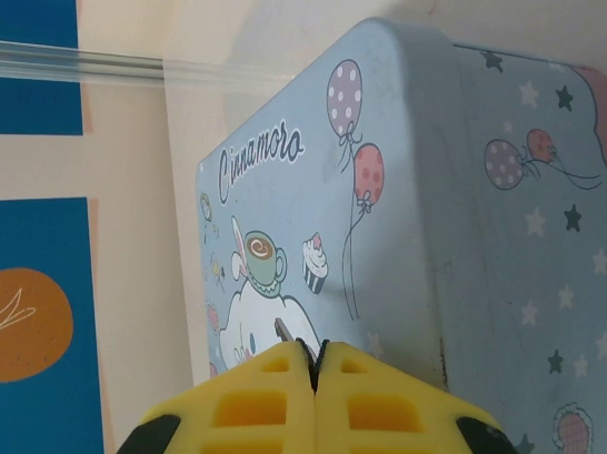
**Along the viewing direction, how far away is pixel (63, 101)?**
Depth: 739 millimetres.

**depth from camera for pixel (277, 275)**
The depth is 142 millimetres.

**Please compare pixel (48, 117) and pixel (352, 0) and say which is nearer to the camera.**
Pixel (352, 0) is nearer the lens.

**Of pixel (197, 244) and pixel (290, 248), which sits deeper in the scene?**
It would be pixel (197, 244).

**Depth reading at pixel (290, 400)?**
It's 70 millimetres away.

**Kindly provide the distance between pixel (290, 400) and pixel (277, 275).**
Approximately 74 millimetres.

**How distant is pixel (352, 0) from pixel (197, 244)?**
Around 420 millimetres, point to point.

